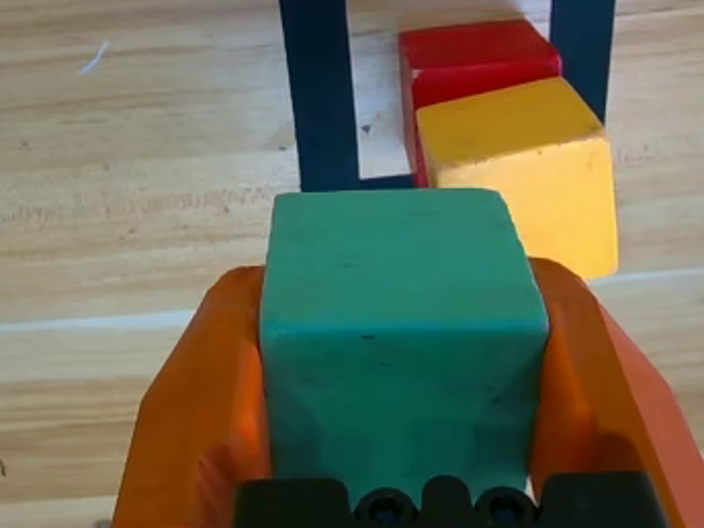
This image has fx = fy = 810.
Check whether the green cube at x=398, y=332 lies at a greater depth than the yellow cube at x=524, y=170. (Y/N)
N.
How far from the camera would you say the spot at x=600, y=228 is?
19.2 cm.
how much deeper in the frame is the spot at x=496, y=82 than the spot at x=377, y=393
9.5 cm.
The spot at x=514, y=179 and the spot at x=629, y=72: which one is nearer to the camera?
The spot at x=514, y=179.
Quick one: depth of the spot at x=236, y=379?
10.7 cm.
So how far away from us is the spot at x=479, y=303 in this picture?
11.7 cm.
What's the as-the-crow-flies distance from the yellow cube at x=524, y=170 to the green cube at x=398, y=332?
8.4 cm.
